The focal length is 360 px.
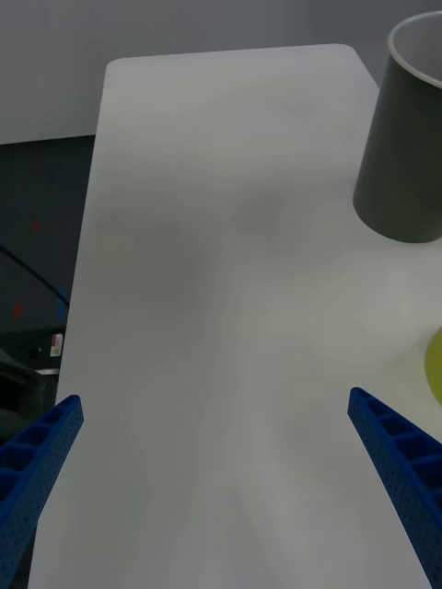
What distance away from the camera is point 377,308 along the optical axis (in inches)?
18.86

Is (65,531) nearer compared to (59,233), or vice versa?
(65,531)

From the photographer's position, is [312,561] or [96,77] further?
[96,77]

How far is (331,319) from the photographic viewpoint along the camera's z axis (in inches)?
18.40

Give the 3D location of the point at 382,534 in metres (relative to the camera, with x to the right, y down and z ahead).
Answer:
(0.160, 0.229, 0.345)

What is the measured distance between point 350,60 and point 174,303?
75.1 centimetres

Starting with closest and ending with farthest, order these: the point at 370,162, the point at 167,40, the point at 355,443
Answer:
the point at 355,443, the point at 370,162, the point at 167,40

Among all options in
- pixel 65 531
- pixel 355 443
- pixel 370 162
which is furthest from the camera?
pixel 370 162

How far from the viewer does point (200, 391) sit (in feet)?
1.336

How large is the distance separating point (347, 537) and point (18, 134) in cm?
214.5

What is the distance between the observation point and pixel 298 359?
43.5cm

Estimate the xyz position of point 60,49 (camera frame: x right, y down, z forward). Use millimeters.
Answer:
(-659, -1044, 1501)

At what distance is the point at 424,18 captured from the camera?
17.71 inches

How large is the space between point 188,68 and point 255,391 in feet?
2.416

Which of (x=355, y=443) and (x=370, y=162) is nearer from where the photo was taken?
(x=355, y=443)

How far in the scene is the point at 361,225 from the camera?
558 millimetres

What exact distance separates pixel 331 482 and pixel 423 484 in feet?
0.958

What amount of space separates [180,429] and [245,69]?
776mm

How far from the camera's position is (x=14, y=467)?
118 millimetres

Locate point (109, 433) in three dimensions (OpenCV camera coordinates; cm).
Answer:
(-11.3, 14.3, 37.7)

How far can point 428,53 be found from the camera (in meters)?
0.481

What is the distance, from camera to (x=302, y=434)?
1.274 ft

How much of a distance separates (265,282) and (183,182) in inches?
9.05
